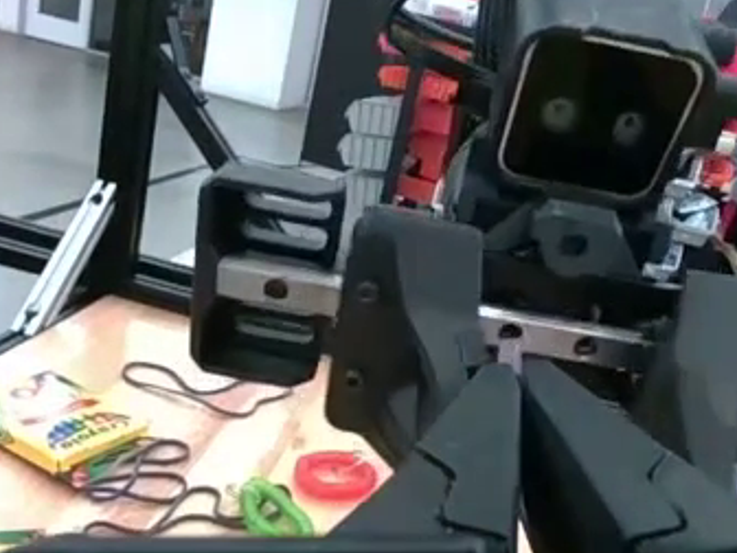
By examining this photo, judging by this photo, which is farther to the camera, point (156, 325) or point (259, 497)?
point (156, 325)

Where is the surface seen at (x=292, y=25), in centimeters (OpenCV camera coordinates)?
(-50.6, -172.4, 491.2)

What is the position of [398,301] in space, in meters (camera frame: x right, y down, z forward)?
(0.007, 0.005, 0.156)

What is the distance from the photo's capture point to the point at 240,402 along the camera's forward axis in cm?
56.5

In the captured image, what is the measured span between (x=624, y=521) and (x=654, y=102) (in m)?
0.136

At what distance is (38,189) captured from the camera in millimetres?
3224

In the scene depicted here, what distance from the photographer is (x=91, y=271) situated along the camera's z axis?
688 millimetres

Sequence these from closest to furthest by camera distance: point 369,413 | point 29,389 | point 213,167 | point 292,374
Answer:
1. point 369,413
2. point 292,374
3. point 29,389
4. point 213,167

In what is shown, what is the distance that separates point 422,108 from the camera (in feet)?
8.794

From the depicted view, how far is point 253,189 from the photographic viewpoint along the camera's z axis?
173 mm

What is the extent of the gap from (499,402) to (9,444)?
0.447m

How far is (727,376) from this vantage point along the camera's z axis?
0.478 ft

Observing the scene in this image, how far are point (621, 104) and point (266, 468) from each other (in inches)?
15.32

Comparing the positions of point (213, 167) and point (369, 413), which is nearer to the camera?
point (369, 413)

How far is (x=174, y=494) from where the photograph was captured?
0.450m

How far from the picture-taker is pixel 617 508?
0.061 m

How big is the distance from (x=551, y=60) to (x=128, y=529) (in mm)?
362

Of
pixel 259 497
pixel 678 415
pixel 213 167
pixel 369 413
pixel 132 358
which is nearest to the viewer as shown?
pixel 678 415

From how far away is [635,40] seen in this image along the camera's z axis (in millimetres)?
160

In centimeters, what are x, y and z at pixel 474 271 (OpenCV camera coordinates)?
(2.4, -0.1, 15.8)

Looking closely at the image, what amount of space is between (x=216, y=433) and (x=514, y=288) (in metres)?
0.383

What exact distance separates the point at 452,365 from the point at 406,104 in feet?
8.626

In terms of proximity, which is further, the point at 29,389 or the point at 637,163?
the point at 29,389
